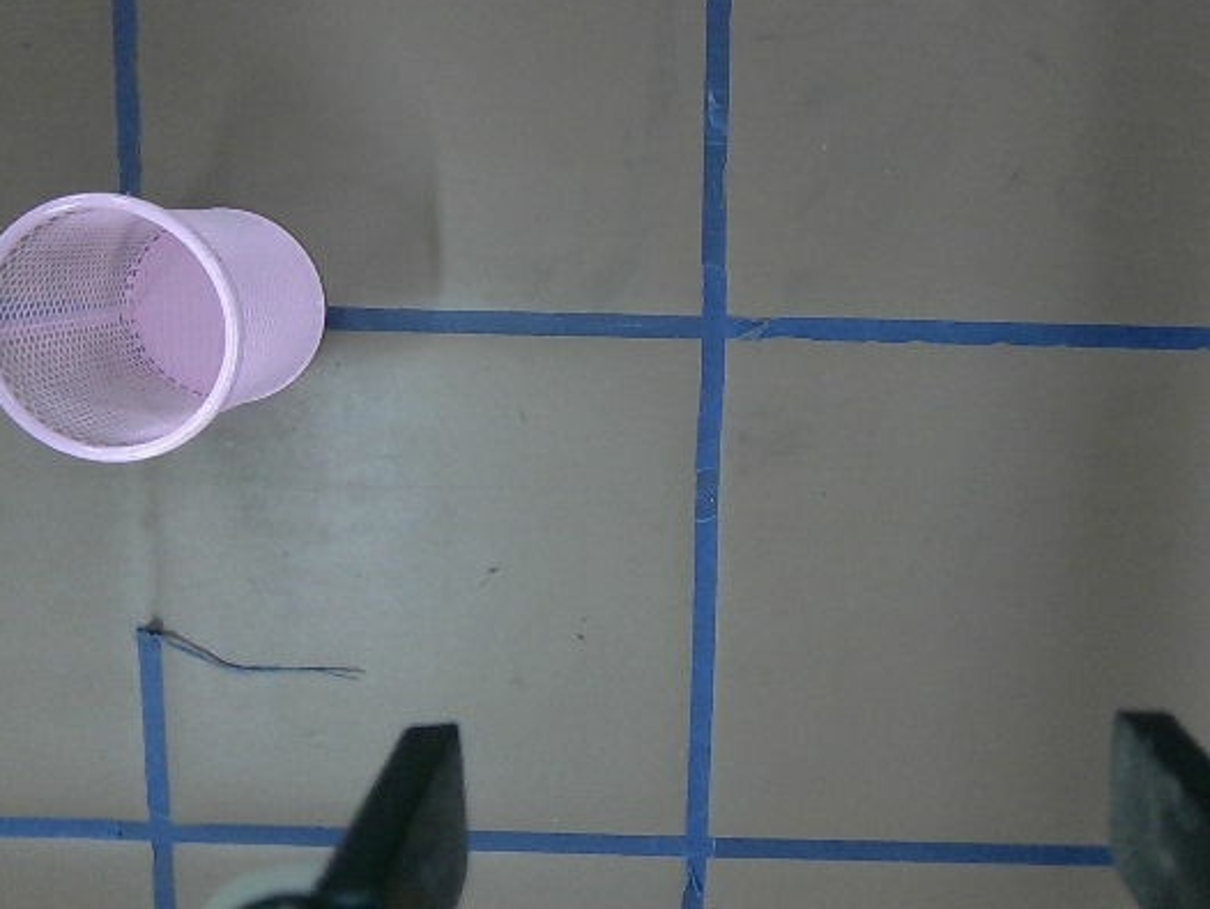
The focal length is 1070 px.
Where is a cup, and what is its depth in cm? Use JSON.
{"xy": [134, 323], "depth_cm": 44.9}
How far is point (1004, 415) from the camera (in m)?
0.460
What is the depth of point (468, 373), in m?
0.459
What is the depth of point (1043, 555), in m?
0.470
